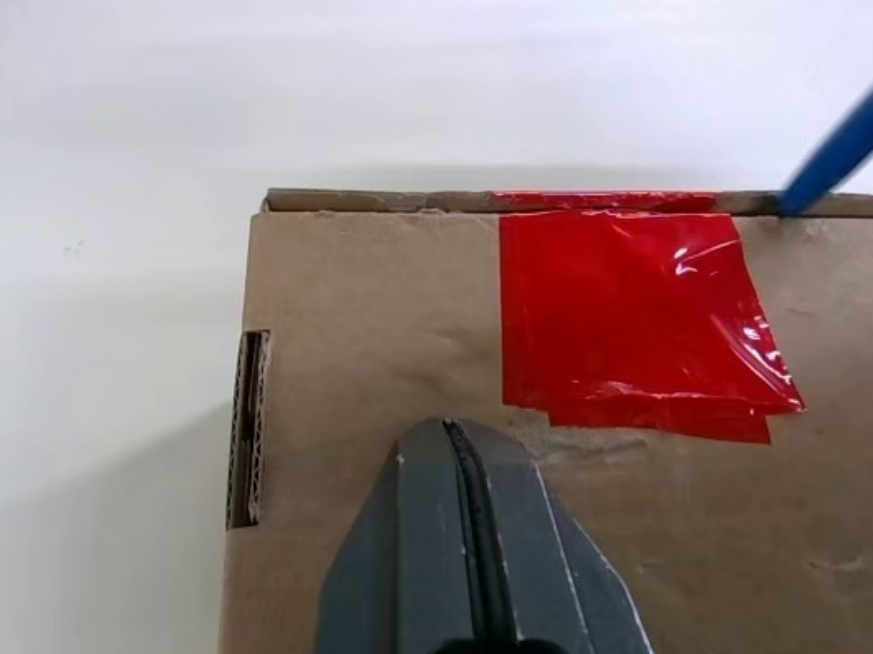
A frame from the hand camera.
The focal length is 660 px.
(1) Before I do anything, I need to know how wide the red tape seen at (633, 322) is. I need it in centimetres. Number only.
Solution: 4.8
